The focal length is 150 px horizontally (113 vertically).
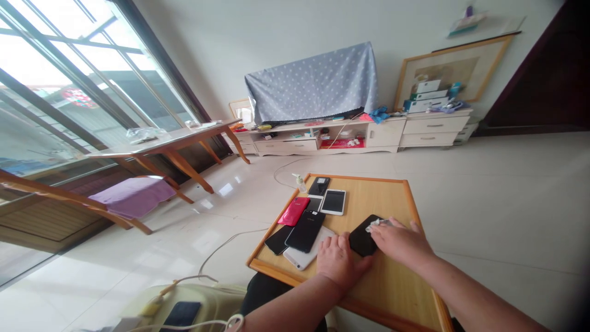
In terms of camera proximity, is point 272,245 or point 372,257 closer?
point 372,257

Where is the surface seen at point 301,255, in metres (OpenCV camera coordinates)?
(0.014, 0.307, 0.397)

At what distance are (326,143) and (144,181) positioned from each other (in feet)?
6.666

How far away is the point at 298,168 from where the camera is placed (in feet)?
5.858

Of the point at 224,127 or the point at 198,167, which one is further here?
the point at 198,167

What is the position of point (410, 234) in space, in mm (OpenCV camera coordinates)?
(240, 179, 310)

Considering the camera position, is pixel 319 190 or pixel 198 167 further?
pixel 198 167

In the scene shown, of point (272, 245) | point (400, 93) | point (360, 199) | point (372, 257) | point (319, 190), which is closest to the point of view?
point (372, 257)

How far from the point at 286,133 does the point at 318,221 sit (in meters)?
1.792

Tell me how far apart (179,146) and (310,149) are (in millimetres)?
1366

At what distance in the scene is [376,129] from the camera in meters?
1.565

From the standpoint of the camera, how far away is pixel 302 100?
5.498 feet

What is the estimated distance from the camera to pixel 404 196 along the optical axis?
1.756 feet

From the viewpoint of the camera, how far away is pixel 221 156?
2745 mm

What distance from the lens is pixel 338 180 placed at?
26.67 inches

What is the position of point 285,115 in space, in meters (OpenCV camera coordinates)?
(-0.141, -0.924, 1.857)

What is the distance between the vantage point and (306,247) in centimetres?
41.7

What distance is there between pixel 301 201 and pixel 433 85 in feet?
5.936

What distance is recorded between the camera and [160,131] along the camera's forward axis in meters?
1.664

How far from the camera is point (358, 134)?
6.582 feet

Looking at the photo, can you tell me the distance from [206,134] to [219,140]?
125.1 centimetres

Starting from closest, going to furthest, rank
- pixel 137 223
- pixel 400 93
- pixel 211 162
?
pixel 137 223 → pixel 400 93 → pixel 211 162

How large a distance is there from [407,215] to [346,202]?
188mm
